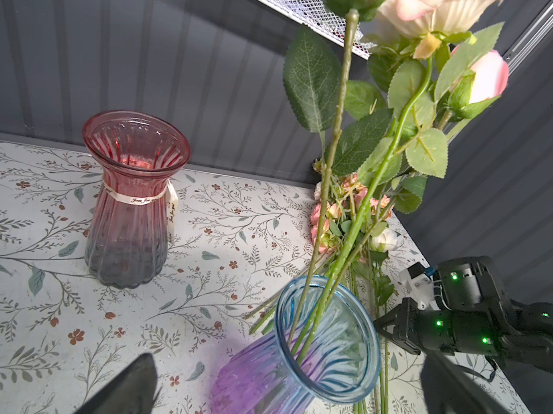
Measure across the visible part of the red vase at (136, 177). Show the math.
Physical size ≈ 21.7 cm
Edge pixels: (136, 112), (138, 284)
Size in the image = √((138 - 136)² + (284 - 112)²) = 172 px
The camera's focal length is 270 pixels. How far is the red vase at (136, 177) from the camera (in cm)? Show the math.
Depth = focal length × physical size / size in the image = 270 × 21.7 / 172 = 34.1 cm
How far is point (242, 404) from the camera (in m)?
0.287
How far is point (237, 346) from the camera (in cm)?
40.5
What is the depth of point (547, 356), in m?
0.306
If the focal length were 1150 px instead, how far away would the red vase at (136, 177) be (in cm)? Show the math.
Depth = focal length × physical size / size in the image = 1150 × 21.7 / 172 = 145.1 cm
